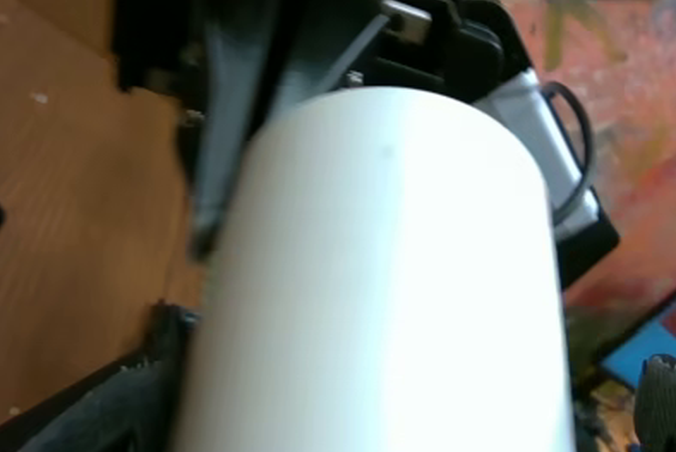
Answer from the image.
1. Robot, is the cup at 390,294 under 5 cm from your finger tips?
yes
